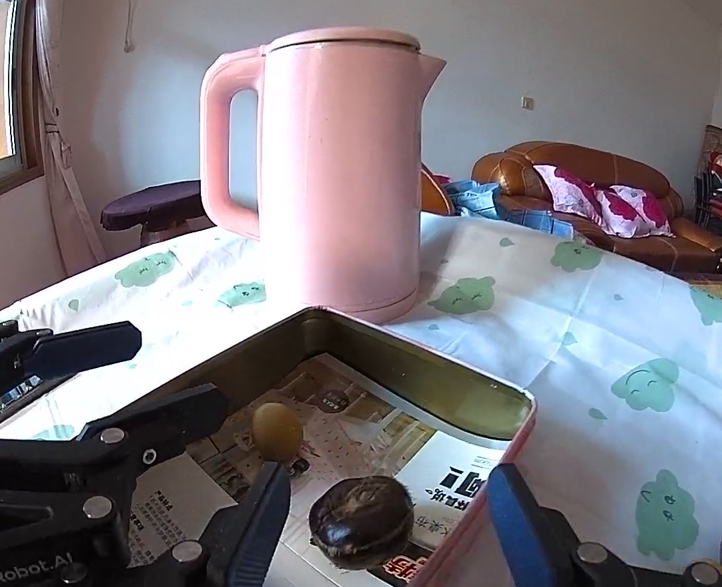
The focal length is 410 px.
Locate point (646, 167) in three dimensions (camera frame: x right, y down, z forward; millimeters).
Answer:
(2298, -1163, 2687)

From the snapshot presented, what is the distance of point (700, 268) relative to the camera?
220.5 cm

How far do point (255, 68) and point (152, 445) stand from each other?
290 mm

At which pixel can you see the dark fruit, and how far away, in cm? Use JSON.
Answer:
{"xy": [360, 523], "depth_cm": 13.4}

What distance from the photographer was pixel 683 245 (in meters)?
2.25

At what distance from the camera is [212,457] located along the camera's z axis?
0.20 m

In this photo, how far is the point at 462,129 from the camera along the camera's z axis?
250.3 centimetres

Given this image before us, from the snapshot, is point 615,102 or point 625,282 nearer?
point 625,282

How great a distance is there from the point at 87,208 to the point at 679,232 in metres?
4.13

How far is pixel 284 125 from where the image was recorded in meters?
0.28

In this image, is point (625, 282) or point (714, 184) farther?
point (714, 184)

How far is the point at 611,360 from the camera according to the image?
0.28m

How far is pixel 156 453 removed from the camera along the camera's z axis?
104 millimetres

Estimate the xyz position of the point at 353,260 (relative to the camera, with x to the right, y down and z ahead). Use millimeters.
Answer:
(-5, -25, 311)

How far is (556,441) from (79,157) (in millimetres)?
2638

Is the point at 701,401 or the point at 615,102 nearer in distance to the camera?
the point at 701,401

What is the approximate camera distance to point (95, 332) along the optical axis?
15.2cm

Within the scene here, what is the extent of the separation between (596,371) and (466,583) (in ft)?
0.67
